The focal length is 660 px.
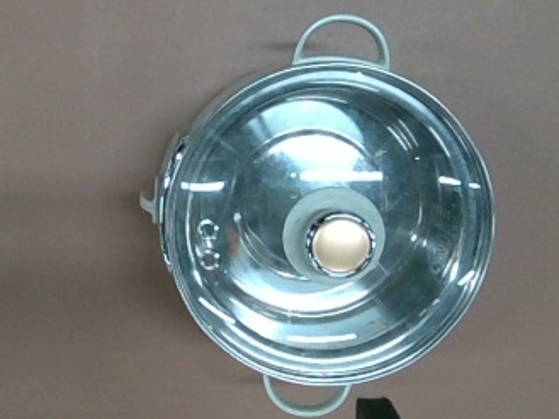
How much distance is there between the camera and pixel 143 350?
626mm

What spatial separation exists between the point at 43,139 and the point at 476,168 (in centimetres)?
37.4

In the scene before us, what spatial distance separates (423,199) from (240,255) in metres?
0.157

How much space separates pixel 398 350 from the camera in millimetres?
522

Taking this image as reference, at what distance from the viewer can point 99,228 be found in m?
0.603

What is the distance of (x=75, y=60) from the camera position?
0.576m

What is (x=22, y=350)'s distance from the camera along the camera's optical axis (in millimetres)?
615

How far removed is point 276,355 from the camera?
0.521 m

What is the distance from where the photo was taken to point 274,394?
1.999ft

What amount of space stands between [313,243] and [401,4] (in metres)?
0.275

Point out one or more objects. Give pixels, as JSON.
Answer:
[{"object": "glass lid", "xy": [337, 243]}]

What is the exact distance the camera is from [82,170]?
0.593 m

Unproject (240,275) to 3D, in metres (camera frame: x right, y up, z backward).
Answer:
(-0.033, -0.054, -0.547)

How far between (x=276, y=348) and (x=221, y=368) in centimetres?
12.9

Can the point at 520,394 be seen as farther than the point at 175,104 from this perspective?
Yes

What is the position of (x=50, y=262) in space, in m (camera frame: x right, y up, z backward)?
(-0.216, -0.050, -0.604)

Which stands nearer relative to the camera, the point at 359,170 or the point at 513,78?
the point at 359,170
